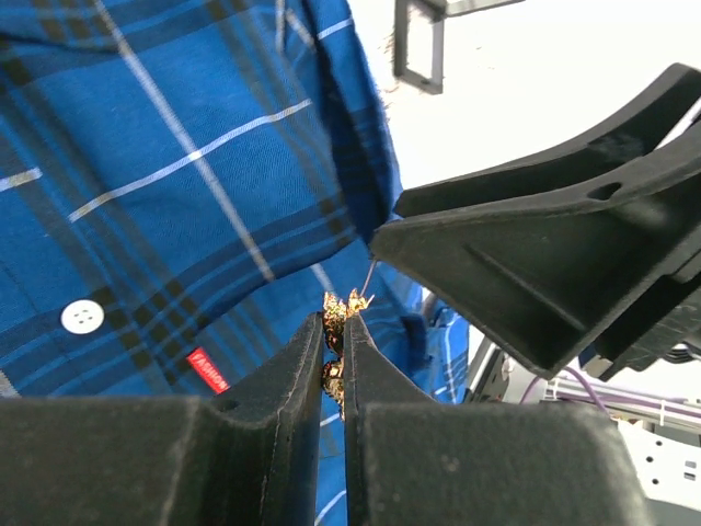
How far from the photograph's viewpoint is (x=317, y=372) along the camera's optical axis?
92mm

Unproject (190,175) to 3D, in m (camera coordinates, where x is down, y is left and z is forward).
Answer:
(-0.038, 0.068, 0.178)

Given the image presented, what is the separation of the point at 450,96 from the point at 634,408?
0.62 meters

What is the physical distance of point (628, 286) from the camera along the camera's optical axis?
0.13 meters

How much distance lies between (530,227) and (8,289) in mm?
169

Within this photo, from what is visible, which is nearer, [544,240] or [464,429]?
[464,429]

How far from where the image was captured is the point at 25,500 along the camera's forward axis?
30 millimetres

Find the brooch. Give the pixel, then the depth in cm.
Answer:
[342, 307], 14.3 cm

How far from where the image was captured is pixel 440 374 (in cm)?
41.9

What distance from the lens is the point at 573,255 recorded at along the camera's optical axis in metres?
0.14

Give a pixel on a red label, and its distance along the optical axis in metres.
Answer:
(207,369), 0.197 metres

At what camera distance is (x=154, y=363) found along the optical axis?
175 mm

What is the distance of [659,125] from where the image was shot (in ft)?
0.51

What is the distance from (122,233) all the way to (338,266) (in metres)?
0.10

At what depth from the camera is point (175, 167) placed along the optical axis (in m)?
0.17

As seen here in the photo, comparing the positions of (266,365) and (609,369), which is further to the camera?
(609,369)

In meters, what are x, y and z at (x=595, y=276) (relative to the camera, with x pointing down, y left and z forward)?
(0.003, -0.077, 0.136)

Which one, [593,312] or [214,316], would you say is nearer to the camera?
[593,312]

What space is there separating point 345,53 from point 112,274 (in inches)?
6.36
